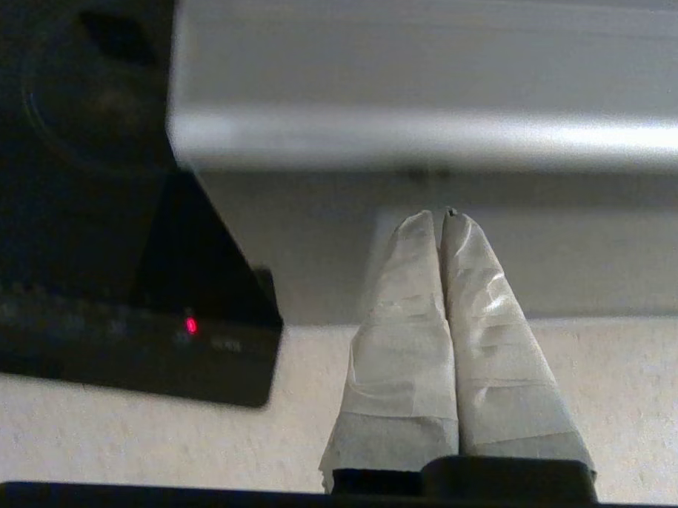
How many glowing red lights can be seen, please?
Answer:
There is one glowing red light.
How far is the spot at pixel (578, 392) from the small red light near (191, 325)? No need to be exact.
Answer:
0.28 m.
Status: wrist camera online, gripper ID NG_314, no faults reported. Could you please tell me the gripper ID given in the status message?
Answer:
NG_314
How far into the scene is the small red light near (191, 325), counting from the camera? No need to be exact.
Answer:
0.33 m.
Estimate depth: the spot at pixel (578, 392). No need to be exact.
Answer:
0.34 m.
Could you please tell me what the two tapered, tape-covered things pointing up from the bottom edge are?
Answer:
They are the fingers of the gripper.
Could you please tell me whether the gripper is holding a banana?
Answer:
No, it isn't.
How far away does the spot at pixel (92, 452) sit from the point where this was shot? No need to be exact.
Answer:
0.31 m.
